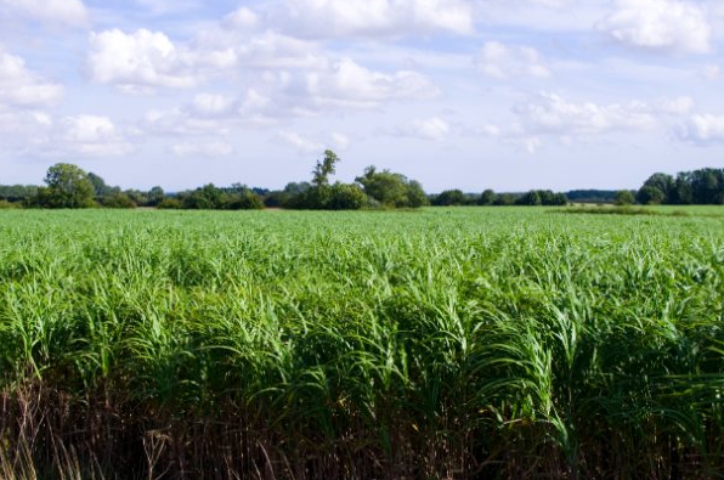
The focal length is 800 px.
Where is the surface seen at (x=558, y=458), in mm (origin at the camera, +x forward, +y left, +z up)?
(5073, -1233, -1376)

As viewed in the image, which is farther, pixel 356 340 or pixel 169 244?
pixel 169 244

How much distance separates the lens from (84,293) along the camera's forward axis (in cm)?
933

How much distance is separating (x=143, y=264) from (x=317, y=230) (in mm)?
8145

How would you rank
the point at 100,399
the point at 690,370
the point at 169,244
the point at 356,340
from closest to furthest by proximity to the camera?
the point at 690,370 < the point at 356,340 < the point at 100,399 < the point at 169,244

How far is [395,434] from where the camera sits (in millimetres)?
5622

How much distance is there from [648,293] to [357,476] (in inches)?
130

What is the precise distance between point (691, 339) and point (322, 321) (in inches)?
109

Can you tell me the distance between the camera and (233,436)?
6380mm

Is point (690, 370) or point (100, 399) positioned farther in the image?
point (100, 399)

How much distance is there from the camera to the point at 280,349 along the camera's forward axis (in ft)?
19.9

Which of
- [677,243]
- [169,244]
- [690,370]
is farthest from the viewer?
[169,244]

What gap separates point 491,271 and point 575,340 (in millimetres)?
3252

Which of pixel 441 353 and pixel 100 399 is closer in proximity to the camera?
pixel 441 353

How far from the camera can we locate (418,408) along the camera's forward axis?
217 inches

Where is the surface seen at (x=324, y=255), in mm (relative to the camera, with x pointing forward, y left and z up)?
(12433, 576, -246)

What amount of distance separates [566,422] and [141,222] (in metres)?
25.2

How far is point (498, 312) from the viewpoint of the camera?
244 inches

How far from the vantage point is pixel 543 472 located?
17.1 feet

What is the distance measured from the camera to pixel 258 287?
28.4 feet

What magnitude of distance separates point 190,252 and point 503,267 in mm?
5967

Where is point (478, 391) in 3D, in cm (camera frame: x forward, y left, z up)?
(528, -76, -100)

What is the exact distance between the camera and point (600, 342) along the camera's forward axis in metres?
5.39
